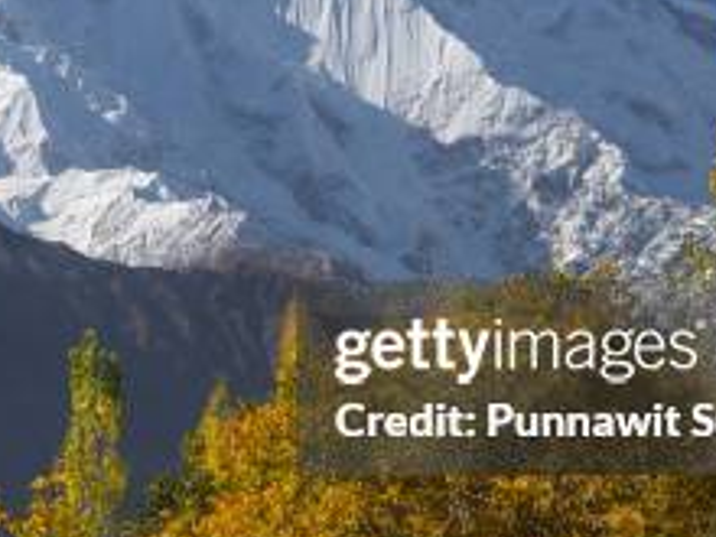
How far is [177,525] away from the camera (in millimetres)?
34783

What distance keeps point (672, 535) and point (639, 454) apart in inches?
55.6

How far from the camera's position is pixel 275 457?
33919 millimetres

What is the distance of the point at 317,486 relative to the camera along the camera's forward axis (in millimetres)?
30049

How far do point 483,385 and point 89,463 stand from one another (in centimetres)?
4110

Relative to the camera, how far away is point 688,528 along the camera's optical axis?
101 feet

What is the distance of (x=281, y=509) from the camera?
1187 inches

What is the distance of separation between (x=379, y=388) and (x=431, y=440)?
3.59 ft

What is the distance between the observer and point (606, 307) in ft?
103

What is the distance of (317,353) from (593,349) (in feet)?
13.8

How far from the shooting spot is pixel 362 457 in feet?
97.5

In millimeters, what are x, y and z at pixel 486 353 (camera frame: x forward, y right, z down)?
(29790, 1907, 1264)

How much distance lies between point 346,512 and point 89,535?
3.97 meters

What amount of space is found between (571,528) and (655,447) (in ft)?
6.57

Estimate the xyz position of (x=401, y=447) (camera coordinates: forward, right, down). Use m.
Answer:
(29.75, 0.64, 2.69)

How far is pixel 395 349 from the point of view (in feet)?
97.1

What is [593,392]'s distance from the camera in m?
31.0

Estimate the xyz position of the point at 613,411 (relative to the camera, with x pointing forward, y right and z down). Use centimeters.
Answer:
(3111, 393, 221)
